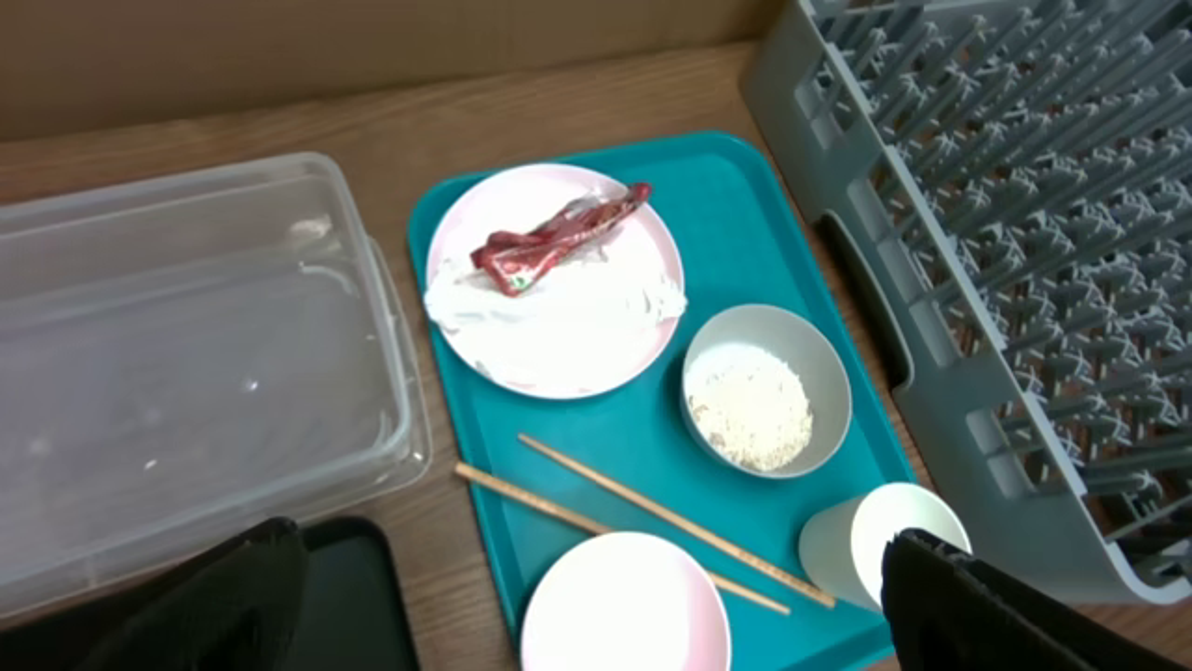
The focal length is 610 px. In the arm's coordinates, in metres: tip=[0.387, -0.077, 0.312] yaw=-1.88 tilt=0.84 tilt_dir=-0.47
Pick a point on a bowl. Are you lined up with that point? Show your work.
Bowl: at (764, 327)
Where the gripper would land if lowered straight down: (510, 566)
Error right in the image ≈ 0.173 m
Error up in the image ≈ 0.164 m
Image right, in the arm's axes = (cos(yaw), sin(yaw)) = (cos(-1.88), sin(-1.88)) = (-0.304, -0.953)
Image up, in the arm's axes = (-sin(yaw), cos(yaw)) = (0.953, -0.304)
Move = error right × image right + error up × image up = 0.173 × (-0.304, -0.953) + 0.164 × (0.953, -0.304) = (0.104, -0.215) m
Goal = tip + move = (0.387, -0.077) + (0.104, -0.215) = (0.491, -0.292) m
Distance to move = √(0.104² + (-0.215)²) = 0.239 m
Lined up (within 0.02 m)? 0.239 ≥ 0.02, so no
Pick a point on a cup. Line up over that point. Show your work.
Cup: at (846, 534)
Where the gripper would land if lowered straight down: (510, 566)
Error right in the image ≈ 0.190 m
Error up in the image ≈ 0.019 m
Image right, in the arm's axes = (cos(yaw), sin(yaw)) = (cos(-1.88), sin(-1.88)) = (-0.304, -0.953)
Image up, in the arm's axes = (-sin(yaw), cos(yaw)) = (0.953, -0.304)
Move = error right × image right + error up × image up = 0.190 × (-0.304, -0.953) + 0.019 × (0.953, -0.304) = (-0.040, -0.187) m
Goal = tip + move = (0.387, -0.077) + (-0.040, -0.187) = (0.347, -0.264) m
Distance to move = √((-0.040)² + (-0.187)²) = 0.191 m
Lined up to begin with (within 0.02 m)? 0.191 ≥ 0.02, so no
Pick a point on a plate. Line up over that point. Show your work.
Plate: at (626, 608)
Where the gripper would land if lowered straight down: (510, 566)
Error right in the image ≈ 0.073 m
Error up in the image ≈ -0.024 m
Image right, in the arm's axes = (cos(yaw), sin(yaw)) = (cos(-1.88), sin(-1.88)) = (-0.304, -0.953)
Image up, in the arm's axes = (-sin(yaw), cos(yaw)) = (0.953, -0.304)
Move = error right × image right + error up × image up = 0.073 × (-0.304, -0.953) + (-0.024) × (0.953, -0.304) = (-0.045, -0.062) m
Goal = tip + move = (0.387, -0.077) + (-0.045, -0.062) = (0.342, -0.139) m
Distance to move = √((-0.045)² + (-0.062)²) = 0.077 m
Lined up to begin with (within 0.02 m)? 0.077 ≥ 0.02, so no
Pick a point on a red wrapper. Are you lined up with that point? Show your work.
Red wrapper: at (514, 258)
Where the gripper would land if lowered straight down: (510, 566)
Error right in the image ≈ -0.009 m
Error up in the image ≈ 0.196 m
Image right, in the arm's axes = (cos(yaw), sin(yaw)) = (cos(-1.88), sin(-1.88)) = (-0.304, -0.953)
Image up, in the arm's axes = (-sin(yaw), cos(yaw)) = (0.953, -0.304)
Move = error right × image right + error up × image up = -0.009 × (-0.304, -0.953) + 0.196 × (0.953, -0.304) = (0.190, -0.051) m
Goal = tip + move = (0.387, -0.077) + (0.190, -0.051) = (0.577, -0.128) m
Distance to move = √(0.190² + (-0.051)²) = 0.197 m
Lined up (within 0.02 m)? 0.197 ≥ 0.02, so no
